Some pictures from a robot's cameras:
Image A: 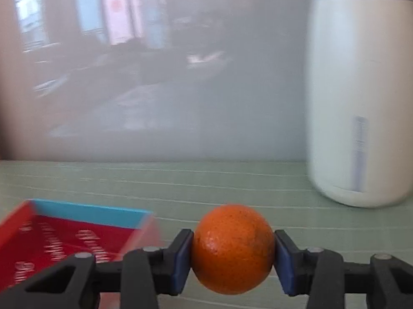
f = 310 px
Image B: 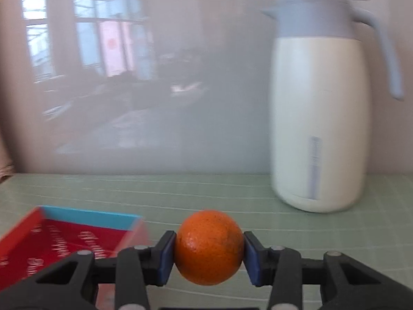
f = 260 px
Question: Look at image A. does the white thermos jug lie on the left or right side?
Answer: right

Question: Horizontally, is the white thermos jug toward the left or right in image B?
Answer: right

